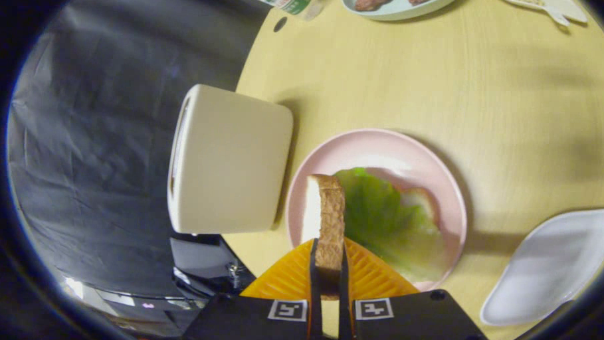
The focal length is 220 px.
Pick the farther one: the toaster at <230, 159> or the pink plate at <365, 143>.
The toaster is farther.
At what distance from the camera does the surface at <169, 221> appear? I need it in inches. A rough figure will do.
Its depth is about 32 in.
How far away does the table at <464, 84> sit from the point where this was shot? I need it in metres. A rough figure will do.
It's about 0.15 m away.
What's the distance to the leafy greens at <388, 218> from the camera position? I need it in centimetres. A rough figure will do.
It's 17 cm away.
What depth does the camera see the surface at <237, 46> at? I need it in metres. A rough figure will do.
Close to 0.66 m.
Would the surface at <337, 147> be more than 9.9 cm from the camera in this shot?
yes
